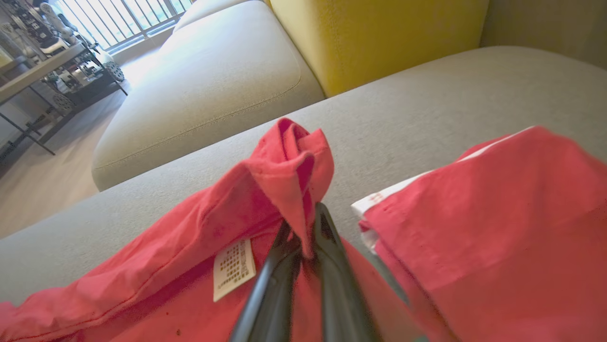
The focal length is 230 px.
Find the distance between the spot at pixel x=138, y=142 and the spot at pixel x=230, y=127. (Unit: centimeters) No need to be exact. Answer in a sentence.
Taking depth into account, the spot at pixel x=138, y=142 and the spot at pixel x=230, y=127 are 20 cm apart.
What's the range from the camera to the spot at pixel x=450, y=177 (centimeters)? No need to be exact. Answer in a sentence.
The camera sees the spot at pixel x=450, y=177 at a depth of 13 cm.
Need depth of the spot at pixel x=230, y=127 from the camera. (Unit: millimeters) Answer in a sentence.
Measured from the camera, the spot at pixel x=230, y=127 is 473 mm away.
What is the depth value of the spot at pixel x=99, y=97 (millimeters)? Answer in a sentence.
The distance between the lens and the spot at pixel x=99, y=97 is 2102 mm.
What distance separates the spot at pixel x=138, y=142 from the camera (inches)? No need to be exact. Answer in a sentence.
In camera coordinates, the spot at pixel x=138, y=142 has a depth of 19 in.
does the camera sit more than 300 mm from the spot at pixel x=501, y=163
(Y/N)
N
